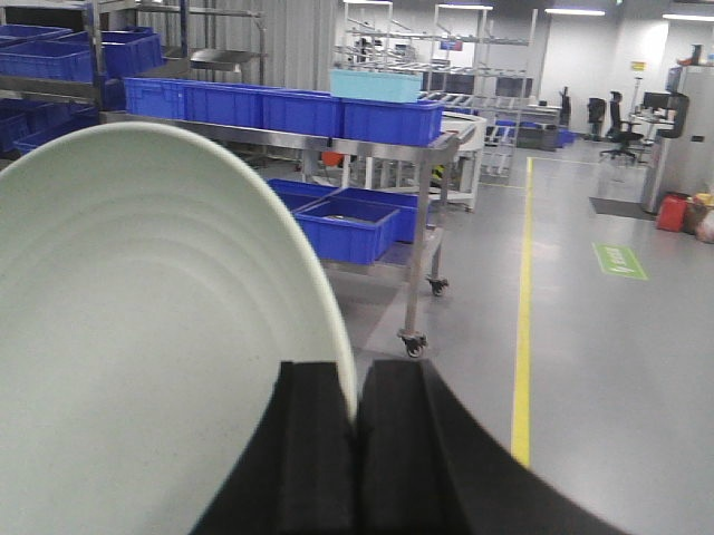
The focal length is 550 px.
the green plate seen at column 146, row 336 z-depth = 17.5 cm
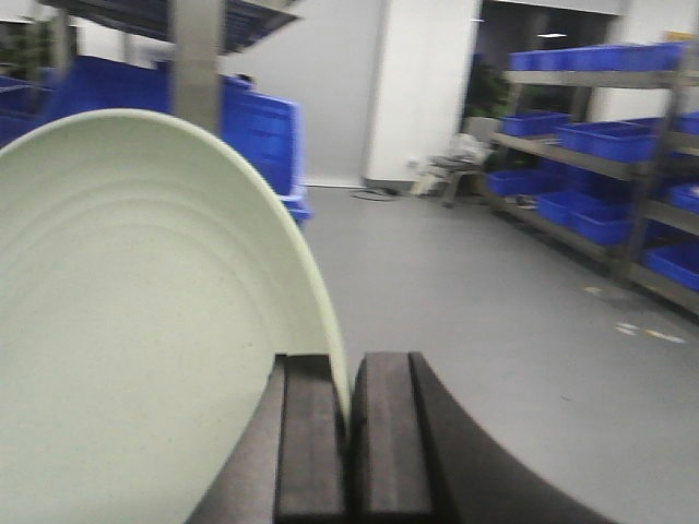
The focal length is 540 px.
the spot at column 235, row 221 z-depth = 15.4 cm
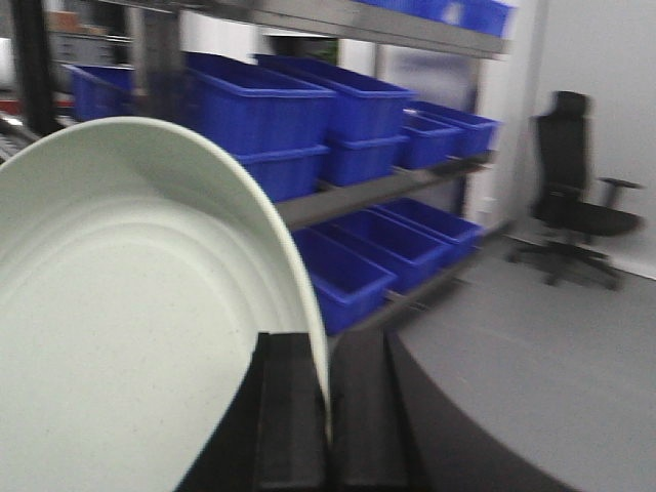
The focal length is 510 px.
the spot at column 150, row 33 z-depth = 98.1 cm
